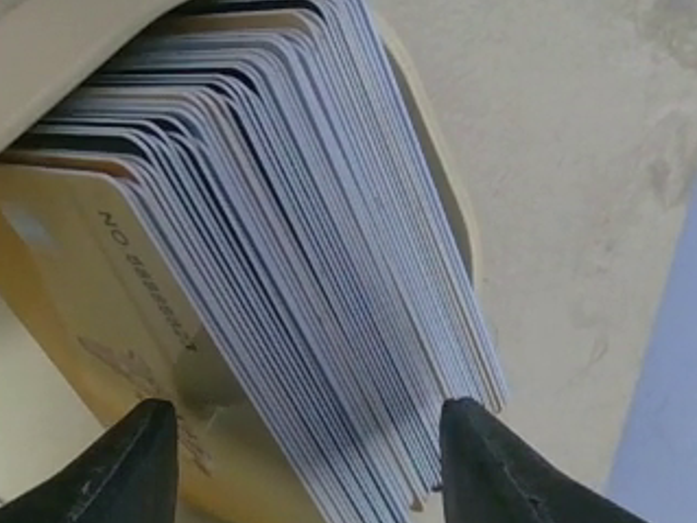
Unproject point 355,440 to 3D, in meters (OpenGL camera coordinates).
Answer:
(0.001, -0.027, -0.143)

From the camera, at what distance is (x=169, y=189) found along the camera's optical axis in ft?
0.37

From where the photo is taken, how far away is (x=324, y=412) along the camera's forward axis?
13.8 centimetres

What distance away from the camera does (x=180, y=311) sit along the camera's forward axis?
124 mm

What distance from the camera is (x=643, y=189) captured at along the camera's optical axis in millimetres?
296

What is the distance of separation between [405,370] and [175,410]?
0.118 feet

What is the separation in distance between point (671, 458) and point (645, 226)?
3.58 inches

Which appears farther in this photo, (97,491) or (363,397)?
(363,397)

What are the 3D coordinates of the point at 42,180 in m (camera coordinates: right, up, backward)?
(-0.039, 0.010, -0.120)

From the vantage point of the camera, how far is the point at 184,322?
0.409 feet

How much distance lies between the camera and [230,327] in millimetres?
124

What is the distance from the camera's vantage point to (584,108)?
0.868 ft

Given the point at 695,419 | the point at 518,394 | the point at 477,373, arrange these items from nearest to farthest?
the point at 477,373
the point at 518,394
the point at 695,419

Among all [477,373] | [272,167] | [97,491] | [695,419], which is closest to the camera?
[97,491]

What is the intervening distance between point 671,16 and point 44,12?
7.77 inches

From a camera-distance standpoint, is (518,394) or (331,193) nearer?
(331,193)

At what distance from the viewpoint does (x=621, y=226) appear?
294mm

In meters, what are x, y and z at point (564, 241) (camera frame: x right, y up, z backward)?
(0.062, 0.005, -0.275)

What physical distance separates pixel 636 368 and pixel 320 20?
9.18 inches

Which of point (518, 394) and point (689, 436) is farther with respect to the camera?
point (689, 436)

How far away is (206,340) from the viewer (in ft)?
0.41

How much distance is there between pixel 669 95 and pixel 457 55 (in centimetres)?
9.6

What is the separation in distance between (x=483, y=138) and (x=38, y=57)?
134 mm
